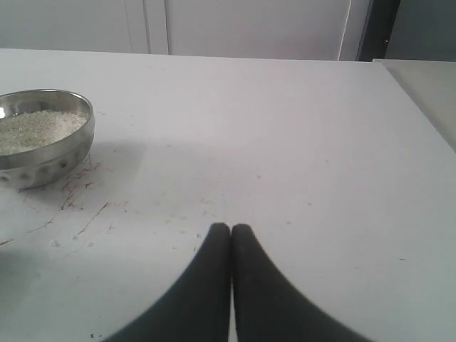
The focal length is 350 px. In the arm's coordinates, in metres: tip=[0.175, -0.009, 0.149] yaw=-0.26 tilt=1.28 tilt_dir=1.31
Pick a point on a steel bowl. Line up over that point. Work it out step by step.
Steel bowl: at (50, 153)
Where the gripper would land: below the picture
Gap right in the picture ≈ -0.172 m
Gap up in the picture ≈ 0.207 m
Picture right, in the arm's axes = (cos(yaw), sin(yaw)) = (cos(-0.26), sin(-0.26)) = (0.966, -0.257)
Picture up, in the arm's axes = (-sin(yaw), cos(yaw)) = (0.257, 0.966)
Move = gap right · picture right + gap up · picture up = -0.172 · (0.966, -0.257) + 0.207 · (0.257, 0.966) = (-0.113, 0.244) m
Target = tip + move = (0.175, -0.009) + (-0.113, 0.244) = (0.062, 0.235) m
Length of the move = √((-0.113)² + 0.244²) = 0.269 m
Lined up before moving (within 0.02 m)? 0.269 ≥ 0.02, so no
